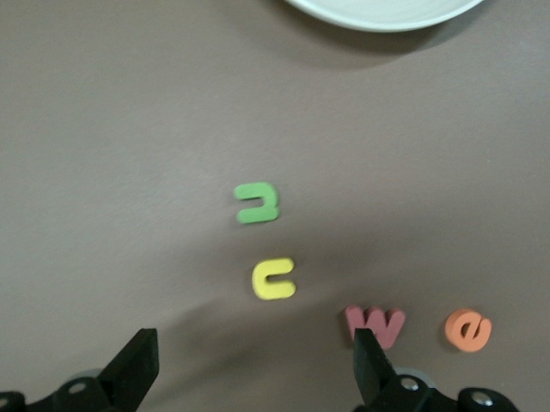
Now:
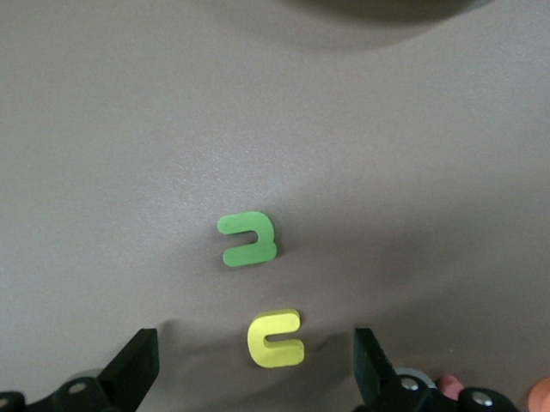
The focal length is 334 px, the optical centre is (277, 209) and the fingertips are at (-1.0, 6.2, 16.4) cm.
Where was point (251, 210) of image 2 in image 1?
[259, 182]
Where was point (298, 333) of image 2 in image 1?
[291, 275]
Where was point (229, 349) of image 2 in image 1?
[237, 287]
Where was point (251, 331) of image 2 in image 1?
[255, 272]
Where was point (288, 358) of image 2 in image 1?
[282, 292]
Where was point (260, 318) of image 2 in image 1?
[263, 263]
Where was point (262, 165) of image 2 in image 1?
[268, 149]
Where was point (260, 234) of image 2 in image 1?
[266, 200]
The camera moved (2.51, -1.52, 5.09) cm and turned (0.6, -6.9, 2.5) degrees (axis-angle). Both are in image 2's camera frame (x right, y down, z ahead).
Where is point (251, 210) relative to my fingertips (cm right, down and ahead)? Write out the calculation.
In image 1: (259, 182)
Lens distortion: small
Corrected for the turn = (259, 182) rotated by (-0.6, 6.9, -2.5) degrees = (298, 185)
Parallax in x = 298 - 251 = 47 px
Pixels from centre = 298 - 277 = 21 px
Depth = (focal length * move right - pixels from centre * move ahead) / parallax = (334 * 2.51 - 21 * 5.09) / 47 = (838.34 - 106.89) / 47 = 731.45 / 47 = 15.6 cm
Right of the camera = (x - centre x) * depth / focal length = (251 - 277) * 15.6 / 334 = -1.2 cm
Down from the camera = (y - centre y) * depth / focal length = (210 - 209) * 15.6 / 334 = 0.0 cm
Offset = (right, down, depth) - fingertips = (-1.2, 0.0, 15.6) - (-1.0, 6.2, 16.4) = (-0.2, -6.2, -0.8) cm
Between the fingers? no
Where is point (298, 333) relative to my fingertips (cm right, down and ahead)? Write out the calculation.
In image 1: (291, 275)
Lens distortion: small
Corrected for the turn = (291, 275) rotated by (-0.6, 6.9, -2.5) degrees = (335, 278)
Parallax in y = 278 - 333 = -55 px
Pixels from centre = 278 - 209 = 69 px
Depth = (focal length * move down - pixels from centre * move ahead) / parallax = (334 * (-1.52) - 69 * 5.09) / (-55) = (-507.68 - 351.21) / (-55) = -858.89 / (-55) = 15.6 cm
Right of the camera = (x - centre x) * depth / focal length = (298 - 277) * 15.6 / 334 = 1.0 cm
Down from the camera = (y - centre y) * depth / focal length = (333 - 209) * 15.6 / 334 = 5.8 cm
Offset = (right, down, depth) - fingertips = (1.0, 5.8, 15.6) - (-1.0, 6.2, 16.4) = (2.0, -0.4, -0.8) cm
Between the fingers? maybe
